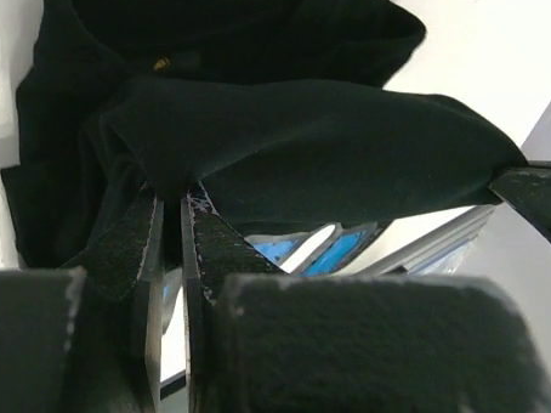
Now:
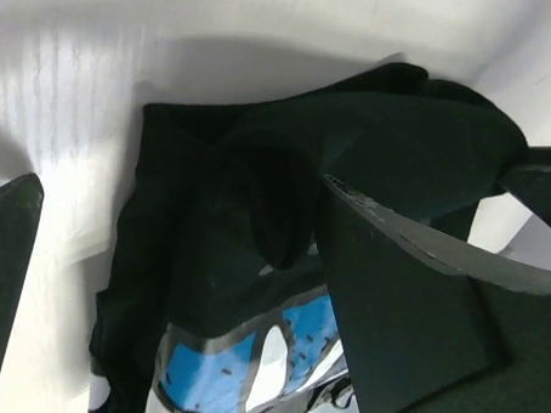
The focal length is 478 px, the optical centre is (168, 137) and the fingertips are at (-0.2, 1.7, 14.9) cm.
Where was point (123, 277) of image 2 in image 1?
[25, 158]
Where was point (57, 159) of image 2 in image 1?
out of view
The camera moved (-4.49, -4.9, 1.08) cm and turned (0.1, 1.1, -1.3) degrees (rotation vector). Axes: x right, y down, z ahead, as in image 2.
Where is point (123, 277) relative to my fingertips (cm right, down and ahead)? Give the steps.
Same point in image 1: (25, 158)
Lens distortion: small
Corrected for the turn = (25, 158) rotated by (-0.1, -1.1, 1.3) degrees = (14, 156)
Parallax in y = 156 - 277 = -121 px
Pixels from centre = 156 - 137 = 19 px
Depth = (focal length * move down - pixels from centre * move ahead) / parallax = (478 * (-4.9) - 19 * 1.08) / (-121) = (-2342.2 - 20.52) / (-121) = -2362.72 / (-121) = 19.5 cm
Right of the camera = (x - centre x) * depth / focal length = (123 - 168) * 19.5 / 478 = -1.8 cm
Down from the camera = (y - centre y) * depth / focal length = (277 - 137) * 19.5 / 478 = 5.7 cm
From the fingertips = (right, down, depth) - fingertips = (-1.8, 5.7, 19.5) - (-0.2, 1.7, 14.9) = (-1.6, 4.0, 4.6) cm
Between the fingers? no
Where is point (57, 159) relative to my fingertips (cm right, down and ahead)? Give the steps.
Same point in image 1: out of view, so can't triangulate
Estimated depth ≈ 14.8 cm
Right of the camera = (x - centre x) * depth / focal length = (57 - 168) * 14.8 / 478 = -3.4 cm
Down from the camera = (y - centre y) * depth / focal length = (159 - 137) * 14.8 / 478 = 0.7 cm
From the fingertips = (right, down, depth) - fingertips = (-3.4, 0.7, 14.8) - (-0.2, 1.7, 14.9) = (-3.2, -1.0, -0.1) cm
Between the fingers? maybe
